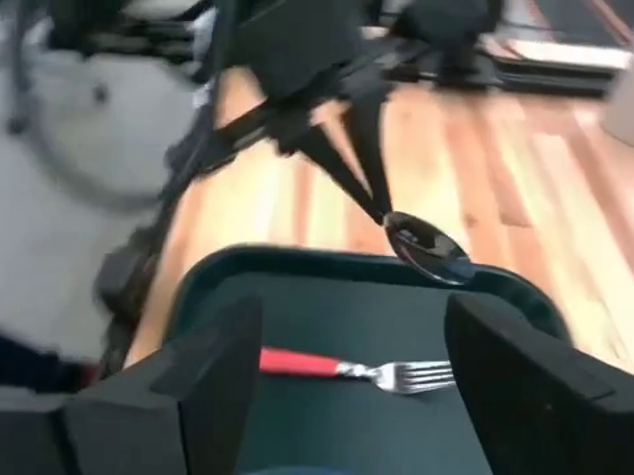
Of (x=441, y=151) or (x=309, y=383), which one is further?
(x=441, y=151)

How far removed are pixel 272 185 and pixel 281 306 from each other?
16.9 centimetres

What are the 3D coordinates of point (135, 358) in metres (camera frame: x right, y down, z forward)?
(-0.153, 0.102, 0.359)

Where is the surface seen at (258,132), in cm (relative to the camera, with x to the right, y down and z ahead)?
(-3.2, -5.8, 23.6)

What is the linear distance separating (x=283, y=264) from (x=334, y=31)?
0.837ft

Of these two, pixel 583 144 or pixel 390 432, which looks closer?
pixel 390 432

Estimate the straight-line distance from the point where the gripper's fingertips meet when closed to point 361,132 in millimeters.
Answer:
154

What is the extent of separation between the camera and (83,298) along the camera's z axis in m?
1.333

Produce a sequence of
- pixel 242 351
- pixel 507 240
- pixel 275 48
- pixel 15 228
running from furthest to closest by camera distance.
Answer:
pixel 15 228 > pixel 507 240 > pixel 275 48 > pixel 242 351

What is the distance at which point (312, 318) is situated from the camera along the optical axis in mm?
400

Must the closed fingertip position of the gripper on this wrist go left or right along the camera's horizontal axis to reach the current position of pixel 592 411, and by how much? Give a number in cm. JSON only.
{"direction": "right", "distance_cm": 2.7}

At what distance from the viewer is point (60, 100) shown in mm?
2013

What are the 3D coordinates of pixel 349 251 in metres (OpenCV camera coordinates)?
(0.034, 0.015, 0.457)

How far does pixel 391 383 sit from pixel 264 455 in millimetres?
118

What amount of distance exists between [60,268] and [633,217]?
151.8 cm

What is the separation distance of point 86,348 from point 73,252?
0.381m

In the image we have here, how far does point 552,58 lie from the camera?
0.783 m

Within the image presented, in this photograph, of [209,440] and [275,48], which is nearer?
[209,440]

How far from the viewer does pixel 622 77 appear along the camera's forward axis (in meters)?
0.619

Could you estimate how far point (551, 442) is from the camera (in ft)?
0.216

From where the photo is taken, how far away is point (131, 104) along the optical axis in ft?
6.649

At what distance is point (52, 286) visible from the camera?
1349 millimetres

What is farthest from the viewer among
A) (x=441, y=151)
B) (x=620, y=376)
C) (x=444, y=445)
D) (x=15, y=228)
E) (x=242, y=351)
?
(x=15, y=228)

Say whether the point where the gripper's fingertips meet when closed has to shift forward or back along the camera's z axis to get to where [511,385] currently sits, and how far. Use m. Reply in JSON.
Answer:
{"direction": "back", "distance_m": 0.033}

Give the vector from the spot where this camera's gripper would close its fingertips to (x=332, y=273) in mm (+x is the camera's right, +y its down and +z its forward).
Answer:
(6, 17, 321)

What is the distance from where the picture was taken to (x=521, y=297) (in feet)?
1.370
